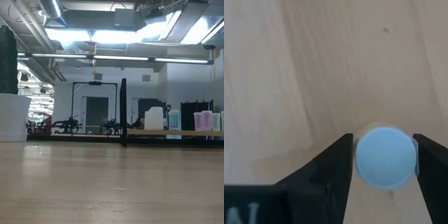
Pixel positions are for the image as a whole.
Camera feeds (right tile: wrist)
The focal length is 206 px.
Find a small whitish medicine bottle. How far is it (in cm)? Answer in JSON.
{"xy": [384, 156], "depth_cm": 8.6}
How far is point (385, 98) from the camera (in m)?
0.15
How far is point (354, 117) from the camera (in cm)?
14.7
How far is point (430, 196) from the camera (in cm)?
9.0
